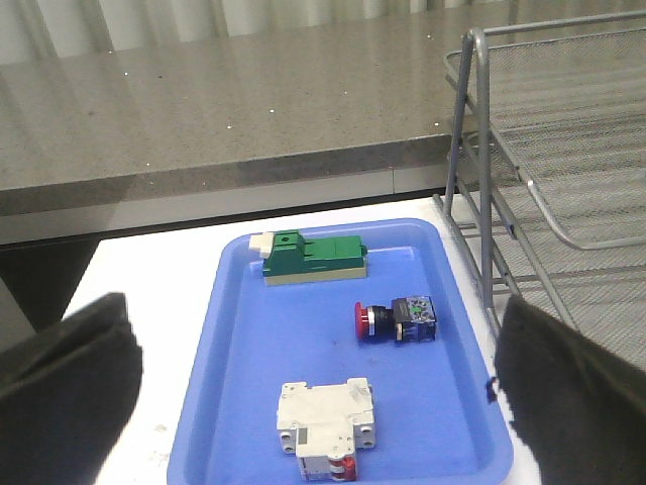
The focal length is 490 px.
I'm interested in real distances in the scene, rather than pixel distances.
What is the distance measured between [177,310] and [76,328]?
1.665 ft

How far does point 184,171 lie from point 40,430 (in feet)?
1.96

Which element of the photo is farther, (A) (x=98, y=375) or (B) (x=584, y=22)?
(B) (x=584, y=22)

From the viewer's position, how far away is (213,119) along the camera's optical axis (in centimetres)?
75.7

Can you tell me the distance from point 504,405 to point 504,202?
0.559ft

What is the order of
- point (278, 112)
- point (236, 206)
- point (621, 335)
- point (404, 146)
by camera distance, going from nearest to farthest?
point (621, 335) < point (404, 146) < point (236, 206) < point (278, 112)

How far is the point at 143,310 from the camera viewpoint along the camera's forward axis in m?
0.57

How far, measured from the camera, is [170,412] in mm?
452

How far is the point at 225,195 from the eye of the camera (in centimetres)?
67.3

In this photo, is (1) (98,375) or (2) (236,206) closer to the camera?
(1) (98,375)

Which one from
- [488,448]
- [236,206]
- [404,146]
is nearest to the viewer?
[488,448]

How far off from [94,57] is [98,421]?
120.9 cm

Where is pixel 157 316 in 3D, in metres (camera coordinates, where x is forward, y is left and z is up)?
(0.557, 0.186, -0.108)

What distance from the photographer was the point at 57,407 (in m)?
0.07

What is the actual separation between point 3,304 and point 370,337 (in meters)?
0.59

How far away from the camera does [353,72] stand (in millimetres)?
857

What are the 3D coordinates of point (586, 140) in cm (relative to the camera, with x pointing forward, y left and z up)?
(46.0, -24.2, 7.3)

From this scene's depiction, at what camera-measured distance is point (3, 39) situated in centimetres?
113.0

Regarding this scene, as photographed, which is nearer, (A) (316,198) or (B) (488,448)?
(B) (488,448)

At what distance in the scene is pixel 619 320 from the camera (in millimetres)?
473

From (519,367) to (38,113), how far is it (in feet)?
3.14

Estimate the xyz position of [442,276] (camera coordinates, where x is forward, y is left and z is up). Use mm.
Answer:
(513, -123, -58)

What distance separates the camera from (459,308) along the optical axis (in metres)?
0.47
